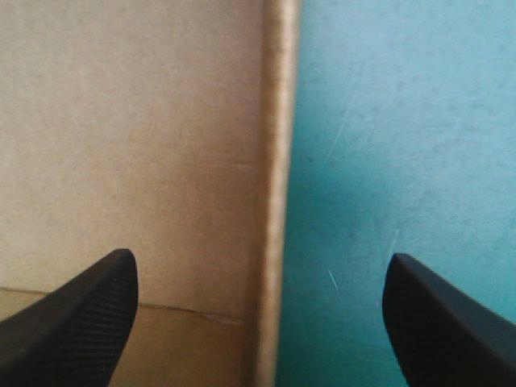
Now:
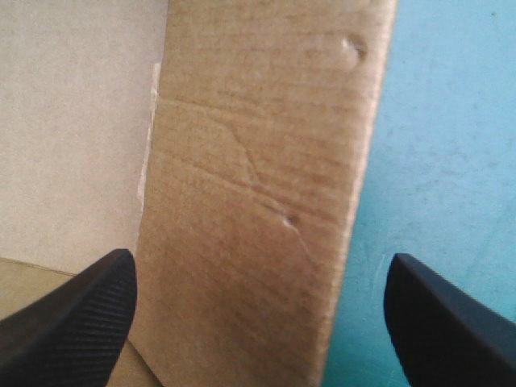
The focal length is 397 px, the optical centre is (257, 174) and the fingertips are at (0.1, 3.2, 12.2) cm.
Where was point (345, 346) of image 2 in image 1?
[357, 334]
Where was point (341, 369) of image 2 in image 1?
[353, 360]
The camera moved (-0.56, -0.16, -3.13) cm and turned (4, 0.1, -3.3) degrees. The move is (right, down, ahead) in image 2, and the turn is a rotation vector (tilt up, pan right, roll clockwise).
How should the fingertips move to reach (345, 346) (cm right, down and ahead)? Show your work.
Same point in image 1: (357, 334)
Lens distortion: small
Corrected for the turn = (357, 334) rotated by (-4, -0.1, 3.3) degrees = (349, 373)
Parallax in y = 373 - 346 = 27 px
Pixels from centre = 373 - 174 = 199 px
Depth = (focal length * move down - pixels from centre * move ahead) / parallax = (397 * (-0.16) - 199 * (-3.13)) / 27 = (-63.52 - (-622.87)) / 27 = 559.35 / 27 = 20.7 cm
Right of the camera ~ 4.6 cm
Down from the camera ~ 8.8 cm
From the fingertips = (right, down, depth) - fingertips = (4.6, 8.8, 20.7) - (0.1, 3.2, 12.2) = (4.5, 5.6, 8.5) cm
Between the fingers? no
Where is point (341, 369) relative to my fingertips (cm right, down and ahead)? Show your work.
Same point in image 1: (353, 360)
Lens distortion: small
Corrected for the turn = (353, 360) rotated by (-4, -0.1, 3.3) degrees = (344, 400)
Parallax in y = 400 - 369 = 31 px
Pixels from centre = 400 - 174 = 226 px
Depth = (focal length * move down - pixels from centre * move ahead) / parallax = (397 * (-0.16) - 226 * (-3.13)) / 31 = (-63.52 - (-707.38)) / 31 = 643.86 / 31 = 20.8 cm
Right of the camera = (x - centre x) * depth / focal length = (341 - 257) * 20.8 / 397 = 4.4 cm
Down from the camera = (y - centre y) * depth / focal length = (369 - 174) * 20.8 / 397 = 10.2 cm
From the fingertips = (right, down, depth) - fingertips = (4.4, 10.2, 20.8) - (0.1, 3.2, 12.2) = (4.3, 7.0, 8.6) cm
Between the fingers? no
